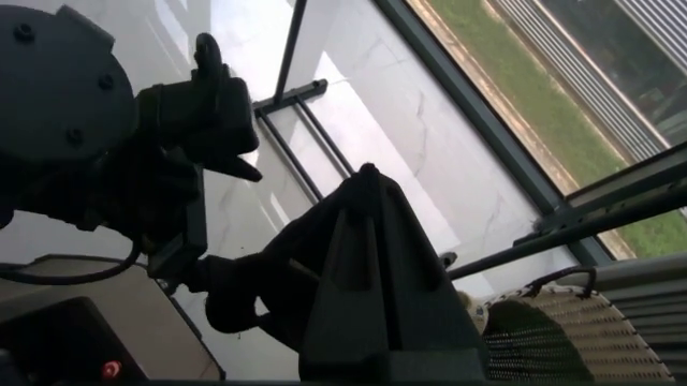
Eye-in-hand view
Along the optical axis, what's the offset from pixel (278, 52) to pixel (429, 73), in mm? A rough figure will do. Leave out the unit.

209

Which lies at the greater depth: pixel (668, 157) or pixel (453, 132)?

pixel (453, 132)

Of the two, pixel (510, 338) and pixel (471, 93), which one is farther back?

pixel (471, 93)

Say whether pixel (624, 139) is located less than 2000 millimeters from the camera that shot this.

Yes.

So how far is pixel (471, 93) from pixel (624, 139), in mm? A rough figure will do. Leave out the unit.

523

